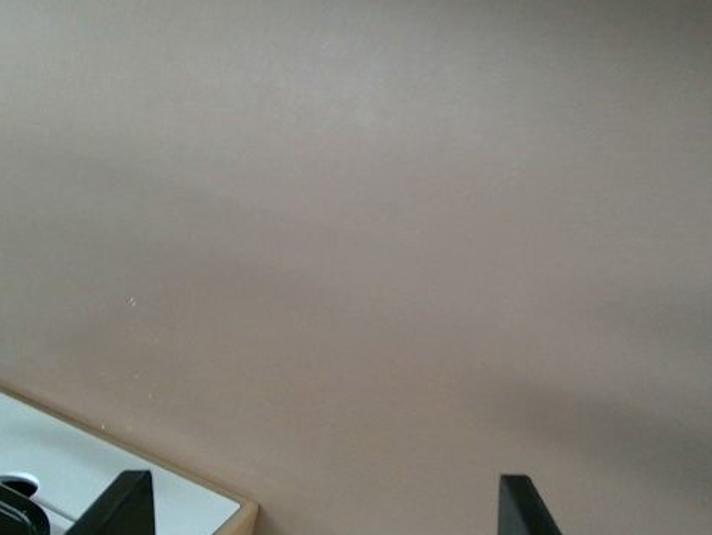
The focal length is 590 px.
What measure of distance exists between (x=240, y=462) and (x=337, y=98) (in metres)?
0.331

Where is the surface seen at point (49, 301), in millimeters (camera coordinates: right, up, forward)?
(-303, -34, 585)

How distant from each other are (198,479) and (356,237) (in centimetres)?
27.6

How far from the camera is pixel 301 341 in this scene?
19.58 inches

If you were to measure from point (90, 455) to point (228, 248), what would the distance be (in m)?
0.231

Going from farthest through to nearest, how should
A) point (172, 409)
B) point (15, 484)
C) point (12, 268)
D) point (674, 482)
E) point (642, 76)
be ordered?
point (12, 268) > point (172, 409) > point (15, 484) > point (674, 482) > point (642, 76)

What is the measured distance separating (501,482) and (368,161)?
34.1cm

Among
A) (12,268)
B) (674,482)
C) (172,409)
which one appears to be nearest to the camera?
(674,482)

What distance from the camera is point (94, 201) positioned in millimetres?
549

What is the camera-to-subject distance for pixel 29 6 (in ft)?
1.782

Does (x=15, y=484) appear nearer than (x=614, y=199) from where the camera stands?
No

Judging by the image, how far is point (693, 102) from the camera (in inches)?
14.86

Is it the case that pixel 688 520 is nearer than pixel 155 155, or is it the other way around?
pixel 688 520

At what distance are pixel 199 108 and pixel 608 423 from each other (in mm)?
409

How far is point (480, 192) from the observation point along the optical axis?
1.415ft

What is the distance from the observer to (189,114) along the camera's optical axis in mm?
502

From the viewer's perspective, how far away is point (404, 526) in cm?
49.0

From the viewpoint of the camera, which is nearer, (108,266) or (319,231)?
(319,231)

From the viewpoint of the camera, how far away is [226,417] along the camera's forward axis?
1.747ft

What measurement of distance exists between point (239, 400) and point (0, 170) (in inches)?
12.95

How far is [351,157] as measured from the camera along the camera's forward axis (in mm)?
460

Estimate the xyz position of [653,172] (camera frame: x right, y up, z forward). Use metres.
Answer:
(0.201, 0.064, 0.391)

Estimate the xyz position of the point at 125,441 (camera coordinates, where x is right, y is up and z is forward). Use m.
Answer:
(-0.226, -0.170, 0.577)
